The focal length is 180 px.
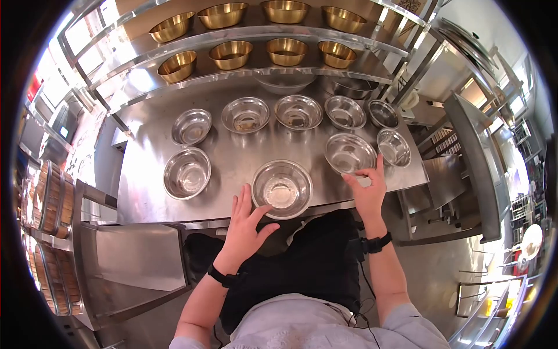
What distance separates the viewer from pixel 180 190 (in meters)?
0.439

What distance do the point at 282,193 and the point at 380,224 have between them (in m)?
0.267

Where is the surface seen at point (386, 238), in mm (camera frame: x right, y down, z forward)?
(236, 141, 356)

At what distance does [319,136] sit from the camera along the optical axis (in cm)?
64.1

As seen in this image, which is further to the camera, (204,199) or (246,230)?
(204,199)

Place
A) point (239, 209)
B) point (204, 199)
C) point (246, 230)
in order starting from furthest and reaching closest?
point (204, 199), point (239, 209), point (246, 230)

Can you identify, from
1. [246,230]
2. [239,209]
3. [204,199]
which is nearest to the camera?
[246,230]

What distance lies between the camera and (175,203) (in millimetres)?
444

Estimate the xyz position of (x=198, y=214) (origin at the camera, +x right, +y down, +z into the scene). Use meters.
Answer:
(-0.244, 0.098, 0.447)

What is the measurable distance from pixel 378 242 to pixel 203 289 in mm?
403

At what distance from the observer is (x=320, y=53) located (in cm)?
51.4

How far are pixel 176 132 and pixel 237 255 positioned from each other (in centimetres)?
43.5

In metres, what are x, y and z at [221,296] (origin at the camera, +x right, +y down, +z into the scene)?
(-0.142, 0.257, 0.308)

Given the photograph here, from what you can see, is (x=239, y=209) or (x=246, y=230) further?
(x=239, y=209)

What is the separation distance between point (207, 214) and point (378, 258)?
1.486ft

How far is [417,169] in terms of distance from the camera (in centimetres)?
56.0

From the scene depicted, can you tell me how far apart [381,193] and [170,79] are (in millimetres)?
693

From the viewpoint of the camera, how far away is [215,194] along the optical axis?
51.0cm

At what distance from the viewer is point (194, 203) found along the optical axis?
1.551ft

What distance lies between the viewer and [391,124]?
2.026 ft

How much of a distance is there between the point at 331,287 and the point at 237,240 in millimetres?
384

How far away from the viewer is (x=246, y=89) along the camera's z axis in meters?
0.640
